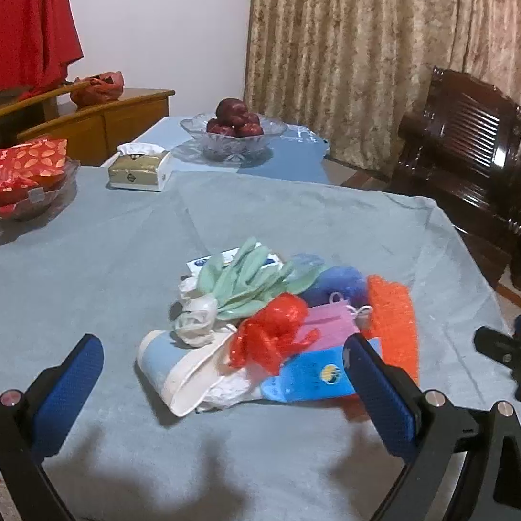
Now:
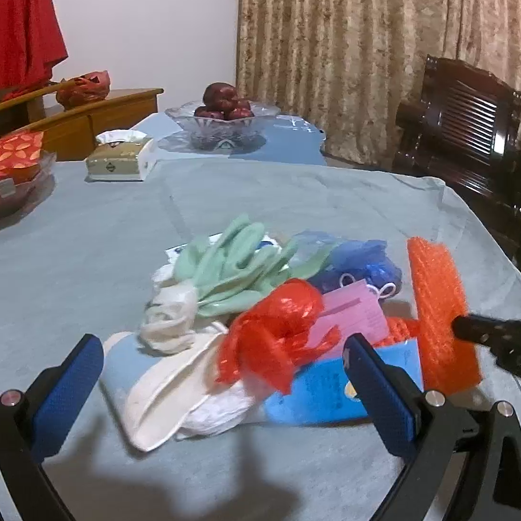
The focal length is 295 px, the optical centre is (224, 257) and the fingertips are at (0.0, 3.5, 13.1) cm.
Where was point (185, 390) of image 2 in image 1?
[206, 373]
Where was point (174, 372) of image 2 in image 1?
[201, 360]
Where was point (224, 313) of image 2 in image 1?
[236, 318]
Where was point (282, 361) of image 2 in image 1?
[273, 353]
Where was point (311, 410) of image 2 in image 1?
[295, 390]
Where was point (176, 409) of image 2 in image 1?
[201, 387]
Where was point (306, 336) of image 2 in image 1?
[293, 335]
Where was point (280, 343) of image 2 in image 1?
[274, 340]
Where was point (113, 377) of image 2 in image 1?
[152, 364]
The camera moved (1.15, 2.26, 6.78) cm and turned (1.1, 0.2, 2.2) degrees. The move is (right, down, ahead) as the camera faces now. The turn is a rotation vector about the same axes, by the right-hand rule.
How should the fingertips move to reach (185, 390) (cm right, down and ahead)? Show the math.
Match in image 1: (206, 373)
Lens distortion: too large to triangulate
Estimated depth: about 15.4 cm
Right of the camera: about -2.2 cm
Down from the camera: about 7.5 cm
From the fingertips = (right, down, depth) - fingertips = (-2.2, 7.5, 15.4) - (0.0, 3.5, 13.1) = (-2.2, 4.0, 2.3) cm
Between the fingers? no
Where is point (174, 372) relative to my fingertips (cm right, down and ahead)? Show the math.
Match in image 1: (201, 360)
Lens distortion: too large to triangulate
Estimated depth: about 15.2 cm
Right of the camera: about -2.8 cm
Down from the camera: about 6.3 cm
From the fingertips = (right, down, depth) - fingertips = (-2.8, 6.3, 15.2) - (0.0, 3.5, 13.1) = (-2.8, 2.8, 2.1) cm
Between the fingers? no
